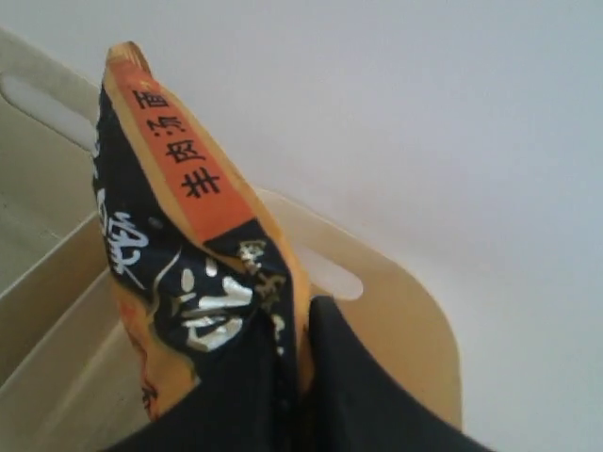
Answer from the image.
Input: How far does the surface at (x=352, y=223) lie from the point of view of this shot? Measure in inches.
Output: 10.8 in.
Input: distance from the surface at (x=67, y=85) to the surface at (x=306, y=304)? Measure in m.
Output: 0.253 m.
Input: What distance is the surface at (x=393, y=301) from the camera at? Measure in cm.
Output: 28.1 cm.
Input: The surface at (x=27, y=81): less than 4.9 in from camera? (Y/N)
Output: N.
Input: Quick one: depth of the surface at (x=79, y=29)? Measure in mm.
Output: 259 mm.
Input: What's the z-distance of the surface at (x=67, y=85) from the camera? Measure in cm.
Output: 28.6 cm.
